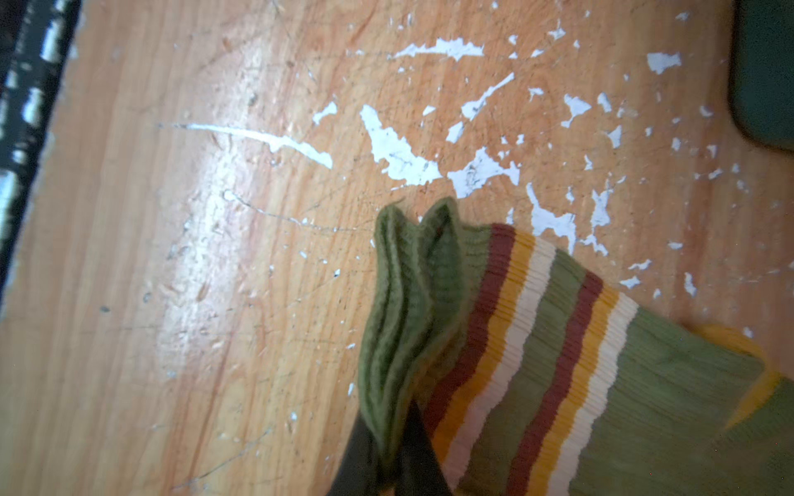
L/R of the sock at column 569, row 395 w.r.t. gripper ... right
gripper advance to level with the sock at column 569, row 395 (centimetres) ... 2
